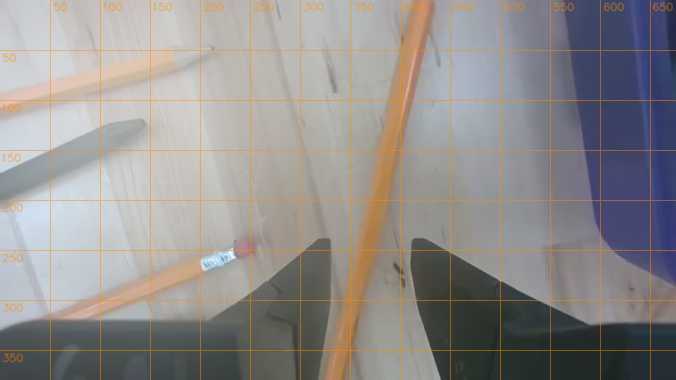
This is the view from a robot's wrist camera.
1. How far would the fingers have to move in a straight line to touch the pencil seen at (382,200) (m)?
0.021
